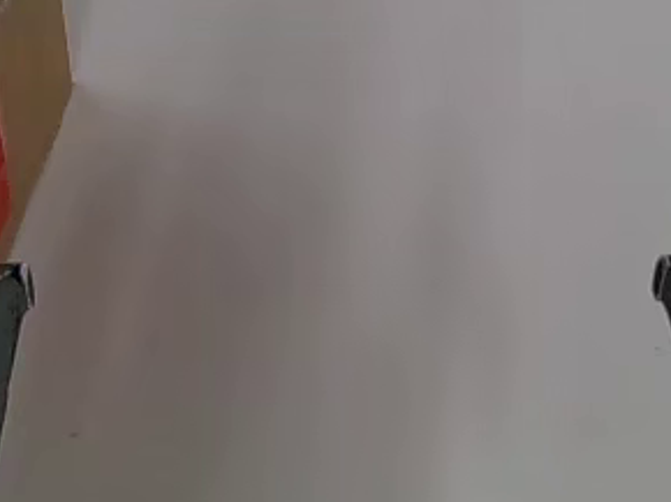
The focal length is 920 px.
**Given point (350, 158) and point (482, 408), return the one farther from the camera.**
point (350, 158)

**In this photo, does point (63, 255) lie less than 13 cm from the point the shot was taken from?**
no

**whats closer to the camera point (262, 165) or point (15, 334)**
point (15, 334)

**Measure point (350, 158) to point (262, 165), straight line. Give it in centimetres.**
2.4

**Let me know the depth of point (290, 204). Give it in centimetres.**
23.7

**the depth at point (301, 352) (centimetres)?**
20.9

